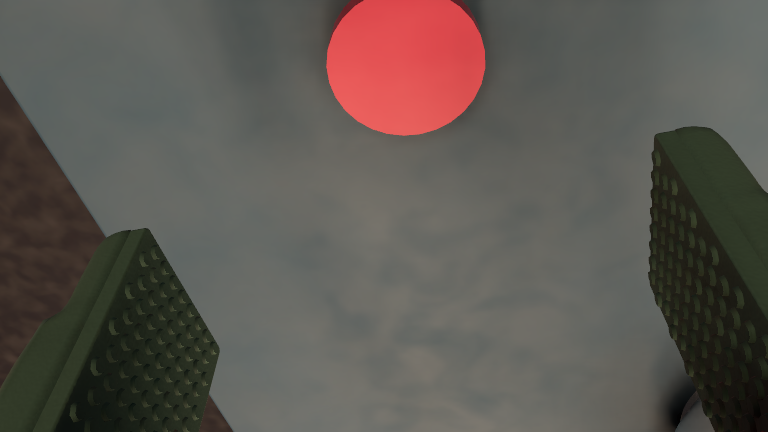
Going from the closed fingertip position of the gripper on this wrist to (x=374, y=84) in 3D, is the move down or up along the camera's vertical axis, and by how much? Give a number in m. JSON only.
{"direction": "up", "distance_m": 0.045}

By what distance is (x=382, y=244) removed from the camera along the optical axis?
0.23m

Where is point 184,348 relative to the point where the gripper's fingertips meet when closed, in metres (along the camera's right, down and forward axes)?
(-0.045, 0.019, 0.001)

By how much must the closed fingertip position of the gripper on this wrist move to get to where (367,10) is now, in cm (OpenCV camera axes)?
(-0.9, -6.2, 3.9)

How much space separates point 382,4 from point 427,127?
3.9 cm

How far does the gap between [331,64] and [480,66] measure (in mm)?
41

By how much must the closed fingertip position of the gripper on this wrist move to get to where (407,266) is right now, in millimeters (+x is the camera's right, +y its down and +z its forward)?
(4, 11, 107)

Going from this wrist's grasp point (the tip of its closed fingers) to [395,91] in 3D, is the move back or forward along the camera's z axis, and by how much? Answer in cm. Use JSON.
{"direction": "forward", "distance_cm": 5.3}

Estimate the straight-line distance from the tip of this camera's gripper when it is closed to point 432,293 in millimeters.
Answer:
118

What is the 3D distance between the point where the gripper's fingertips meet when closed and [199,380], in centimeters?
5.1

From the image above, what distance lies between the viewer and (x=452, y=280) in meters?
0.24

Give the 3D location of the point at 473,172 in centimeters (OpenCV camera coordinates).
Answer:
(2.9, -1.4, 21.1)

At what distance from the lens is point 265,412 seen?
0.29 meters

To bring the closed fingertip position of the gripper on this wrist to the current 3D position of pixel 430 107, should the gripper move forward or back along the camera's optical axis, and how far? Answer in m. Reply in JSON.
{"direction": "forward", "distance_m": 0.057}

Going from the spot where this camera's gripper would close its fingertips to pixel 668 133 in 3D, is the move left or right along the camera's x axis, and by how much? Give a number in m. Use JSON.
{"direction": "right", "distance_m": 0.044}

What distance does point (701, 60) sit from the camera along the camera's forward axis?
0.612ft

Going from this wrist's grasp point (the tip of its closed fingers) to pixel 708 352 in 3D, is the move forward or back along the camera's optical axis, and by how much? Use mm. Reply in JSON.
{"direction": "back", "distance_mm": 28}

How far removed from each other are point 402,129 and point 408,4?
0.124 feet

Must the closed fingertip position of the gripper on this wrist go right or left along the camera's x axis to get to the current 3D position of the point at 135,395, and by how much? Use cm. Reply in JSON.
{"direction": "left", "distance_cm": 4.8}

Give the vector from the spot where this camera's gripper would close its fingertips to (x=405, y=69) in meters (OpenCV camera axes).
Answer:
(0.001, -0.049, 0.049)
